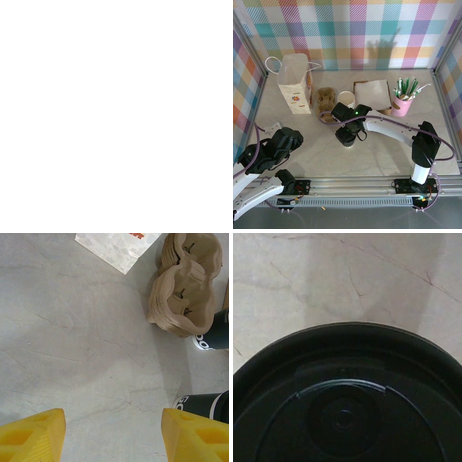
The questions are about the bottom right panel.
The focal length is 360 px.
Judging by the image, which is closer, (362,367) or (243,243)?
(362,367)

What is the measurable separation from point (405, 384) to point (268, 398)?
0.107ft

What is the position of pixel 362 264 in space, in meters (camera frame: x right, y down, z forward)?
(0.008, -0.045, 0.201)

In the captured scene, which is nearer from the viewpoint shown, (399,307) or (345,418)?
(345,418)

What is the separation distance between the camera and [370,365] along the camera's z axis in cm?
8.5

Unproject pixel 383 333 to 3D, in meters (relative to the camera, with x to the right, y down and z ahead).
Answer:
(0.010, -0.003, 0.095)

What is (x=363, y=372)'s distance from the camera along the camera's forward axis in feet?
0.27

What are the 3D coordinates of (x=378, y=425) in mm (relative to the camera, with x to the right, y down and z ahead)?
(7, 19, 85)

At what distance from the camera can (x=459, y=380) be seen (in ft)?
0.31

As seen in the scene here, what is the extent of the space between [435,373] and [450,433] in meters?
0.02

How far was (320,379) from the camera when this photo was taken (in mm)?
84

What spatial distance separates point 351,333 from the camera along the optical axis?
3.73 inches

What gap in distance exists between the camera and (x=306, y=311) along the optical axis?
0.668 ft

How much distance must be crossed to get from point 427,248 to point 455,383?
124 millimetres

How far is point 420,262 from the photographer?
20.1 cm

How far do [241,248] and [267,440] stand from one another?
0.14 m

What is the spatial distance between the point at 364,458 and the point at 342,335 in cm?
3.2

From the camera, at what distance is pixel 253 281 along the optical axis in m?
0.20

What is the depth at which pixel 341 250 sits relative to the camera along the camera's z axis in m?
0.20

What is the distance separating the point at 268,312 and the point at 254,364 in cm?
11.2

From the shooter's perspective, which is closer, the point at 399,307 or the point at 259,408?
the point at 259,408
